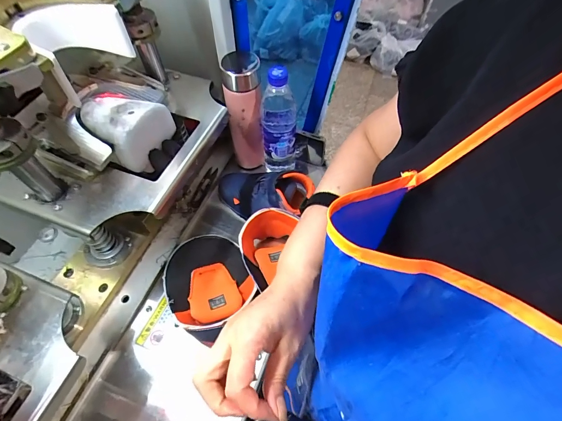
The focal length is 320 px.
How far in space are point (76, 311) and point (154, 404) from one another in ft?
0.741

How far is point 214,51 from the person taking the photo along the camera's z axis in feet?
2.240

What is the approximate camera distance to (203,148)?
18.43 inches

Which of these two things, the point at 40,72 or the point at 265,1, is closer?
the point at 40,72

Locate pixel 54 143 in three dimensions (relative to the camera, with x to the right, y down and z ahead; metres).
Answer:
(-0.299, -0.089, 0.418)

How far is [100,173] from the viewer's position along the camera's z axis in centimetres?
43.1

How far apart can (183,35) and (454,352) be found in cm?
64.7

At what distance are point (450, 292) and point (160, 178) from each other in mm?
368

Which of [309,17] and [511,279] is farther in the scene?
[309,17]

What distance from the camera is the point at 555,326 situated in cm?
14.1

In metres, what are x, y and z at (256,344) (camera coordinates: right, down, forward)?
(-0.021, 0.111, 0.264)

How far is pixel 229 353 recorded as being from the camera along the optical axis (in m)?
0.274

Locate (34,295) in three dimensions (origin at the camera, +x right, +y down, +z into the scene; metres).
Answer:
(-0.306, 0.106, 0.393)

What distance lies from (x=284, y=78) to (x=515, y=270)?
0.407 meters

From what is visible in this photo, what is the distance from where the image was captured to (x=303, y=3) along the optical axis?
215.1 centimetres

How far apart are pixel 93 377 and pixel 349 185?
18.06 inches

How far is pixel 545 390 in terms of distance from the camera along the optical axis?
14.1 cm

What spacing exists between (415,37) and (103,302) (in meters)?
2.426

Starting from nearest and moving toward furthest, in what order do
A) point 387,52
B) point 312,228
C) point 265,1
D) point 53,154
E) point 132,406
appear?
1. point 312,228
2. point 53,154
3. point 132,406
4. point 387,52
5. point 265,1

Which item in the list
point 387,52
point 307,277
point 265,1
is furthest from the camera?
point 265,1

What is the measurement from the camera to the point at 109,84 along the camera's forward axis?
48.3 centimetres

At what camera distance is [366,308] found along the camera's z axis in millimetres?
188

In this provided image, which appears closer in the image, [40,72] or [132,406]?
[40,72]
